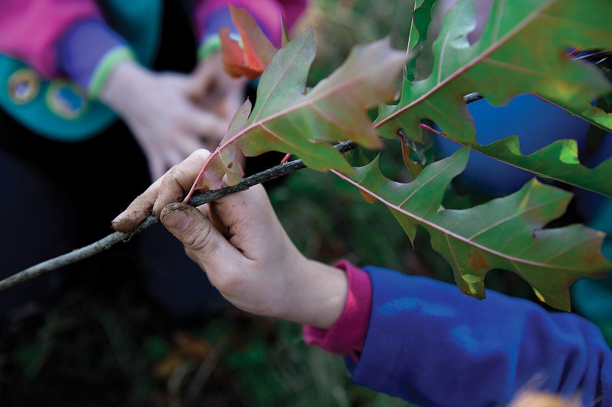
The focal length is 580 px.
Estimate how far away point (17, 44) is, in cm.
53.3
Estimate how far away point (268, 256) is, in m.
0.38
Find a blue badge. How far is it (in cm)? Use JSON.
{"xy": [66, 99], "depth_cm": 57.4}
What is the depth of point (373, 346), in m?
0.43
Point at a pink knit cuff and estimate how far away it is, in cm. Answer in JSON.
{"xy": [349, 318], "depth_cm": 43.6}
